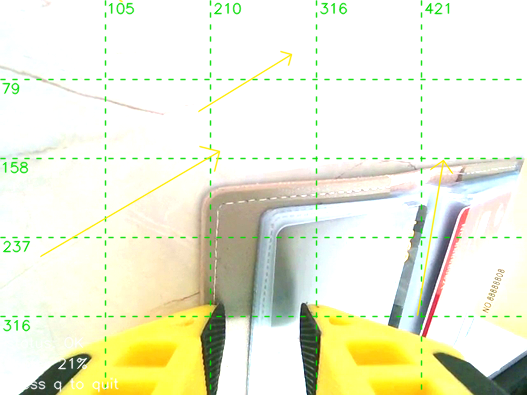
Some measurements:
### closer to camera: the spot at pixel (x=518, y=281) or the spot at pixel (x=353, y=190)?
the spot at pixel (x=353, y=190)

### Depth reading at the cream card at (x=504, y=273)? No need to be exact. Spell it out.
six inches

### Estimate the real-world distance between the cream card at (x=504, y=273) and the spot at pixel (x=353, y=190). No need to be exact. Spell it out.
four inches

